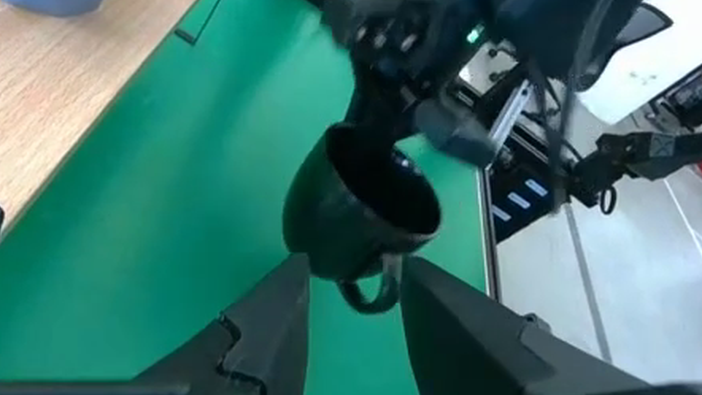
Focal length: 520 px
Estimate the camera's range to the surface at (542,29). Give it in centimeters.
29.6 cm.
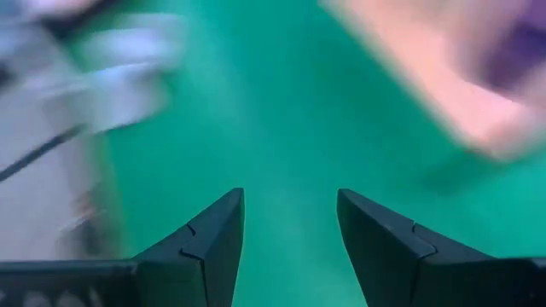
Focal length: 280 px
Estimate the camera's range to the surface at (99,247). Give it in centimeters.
40.6 cm.
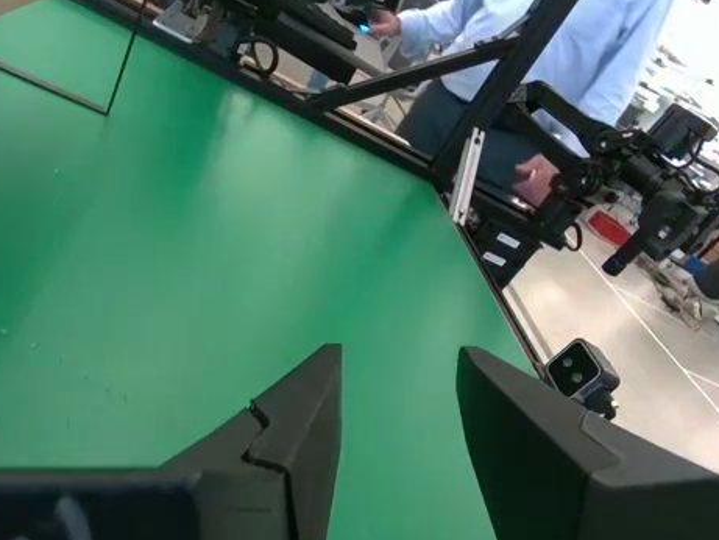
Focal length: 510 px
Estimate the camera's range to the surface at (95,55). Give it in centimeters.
51.0 cm.
